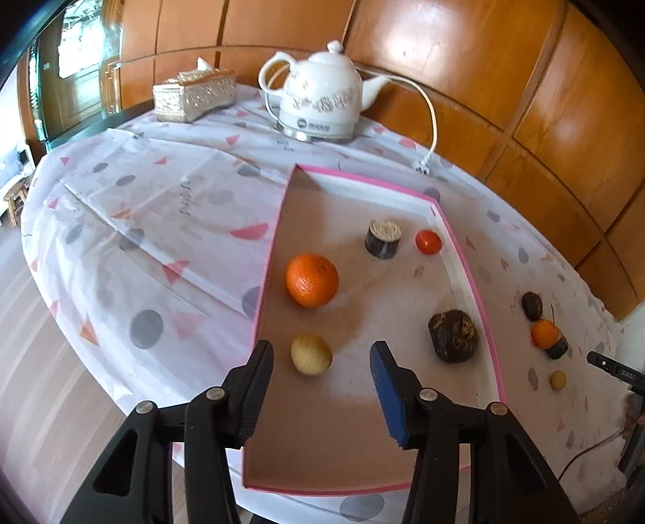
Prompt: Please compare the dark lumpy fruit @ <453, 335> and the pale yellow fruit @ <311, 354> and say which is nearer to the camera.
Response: The pale yellow fruit, I think.

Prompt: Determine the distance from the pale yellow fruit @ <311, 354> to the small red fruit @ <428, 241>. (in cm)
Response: roughly 18 cm

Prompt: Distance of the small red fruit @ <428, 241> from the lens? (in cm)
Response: 24 cm from the camera.

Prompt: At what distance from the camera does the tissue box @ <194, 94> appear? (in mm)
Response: Close to 343 mm.

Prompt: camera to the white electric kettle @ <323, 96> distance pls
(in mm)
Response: Its depth is about 321 mm.

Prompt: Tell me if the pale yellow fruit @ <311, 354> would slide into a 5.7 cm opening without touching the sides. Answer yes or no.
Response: yes

